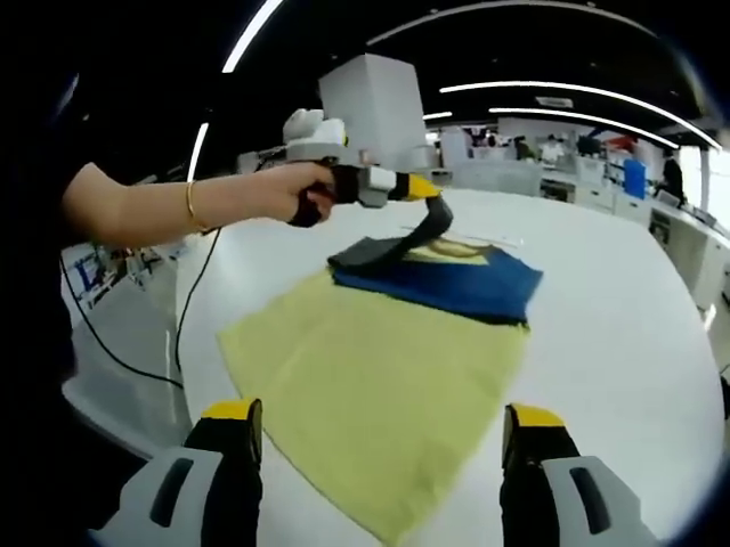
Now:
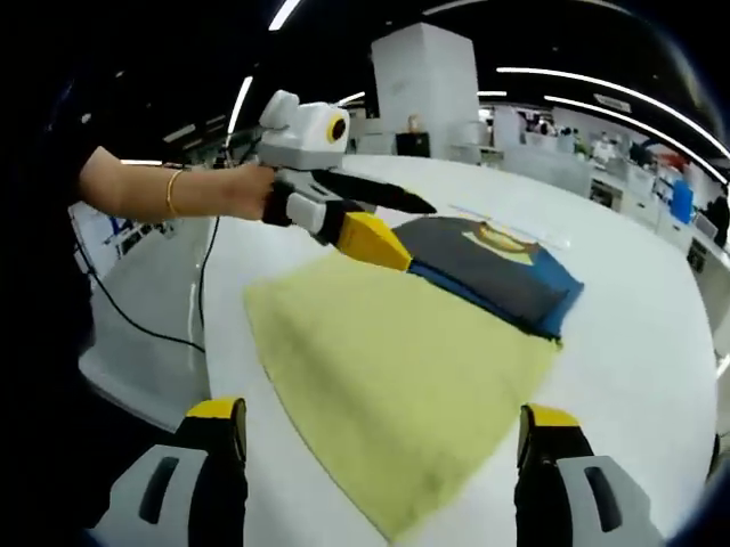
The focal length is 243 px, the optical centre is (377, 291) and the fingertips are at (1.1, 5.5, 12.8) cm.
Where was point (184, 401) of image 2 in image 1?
[165, 432]
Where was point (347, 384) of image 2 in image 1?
[323, 400]
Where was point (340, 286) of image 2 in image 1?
[306, 315]
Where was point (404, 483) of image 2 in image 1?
[394, 487]
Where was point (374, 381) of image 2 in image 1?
[349, 393]
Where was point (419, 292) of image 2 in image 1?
[382, 307]
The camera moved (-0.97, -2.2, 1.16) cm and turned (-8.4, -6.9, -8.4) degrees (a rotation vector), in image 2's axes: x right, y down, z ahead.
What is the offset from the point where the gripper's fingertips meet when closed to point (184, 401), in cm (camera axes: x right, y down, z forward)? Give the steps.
Match in image 1: (165, 432)
Lens distortion: too large to triangulate
Depth by eye ~ 17.4 cm
Right of the camera ~ -20.3 cm
Down from the camera ~ 11.6 cm
Offset = (right, down, depth) - fingertips = (-20.3, 11.6, 17.4) - (1.1, 5.5, 12.8) = (-21.4, 6.1, 4.6) cm
Between the fingers? no
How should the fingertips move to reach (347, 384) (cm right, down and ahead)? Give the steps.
Match in image 1: (323, 400)
Lens distortion: too large to triangulate
Depth by eye ~ 20.7 cm
Right of the camera ~ -2.7 cm
Down from the camera ~ 8.4 cm
Offset = (right, down, depth) - fingertips = (-2.7, 8.4, 20.7) - (1.1, 5.5, 12.8) = (-3.8, 2.9, 7.9) cm
Between the fingers? no
